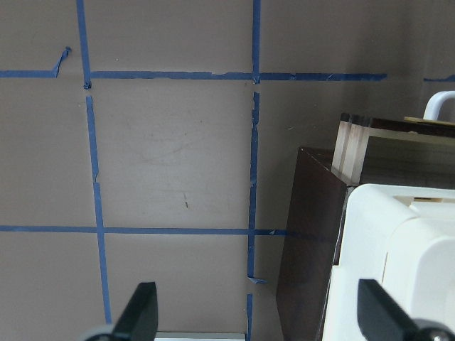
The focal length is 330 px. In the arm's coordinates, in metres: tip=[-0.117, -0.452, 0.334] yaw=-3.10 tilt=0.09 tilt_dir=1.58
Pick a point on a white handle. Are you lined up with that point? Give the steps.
White handle: at (438, 99)
Where the gripper would land: (239, 165)
Error right in the image: about 0.241 m
Error up in the image: about 0.091 m
Image right, in the arm's axes = (cos(yaw), sin(yaw)) = (cos(-3.10), sin(-3.10)) = (-0.999, -0.042)
Image up, in the arm's axes = (-sin(yaw), cos(yaw)) = (0.042, -0.999)
Move = error right * image right + error up * image up = 0.241 * (-0.999, -0.042) + 0.091 * (0.042, -0.999) = (-0.237, -0.101) m
New position = tip + move = (-0.117, -0.452) + (-0.237, -0.101) = (-0.354, -0.553) m
Distance to move = sqrt((-0.237)^2 + (-0.101)^2) = 0.258 m
Lined up (within 0.02 m)? 0.258 >= 0.02, so no
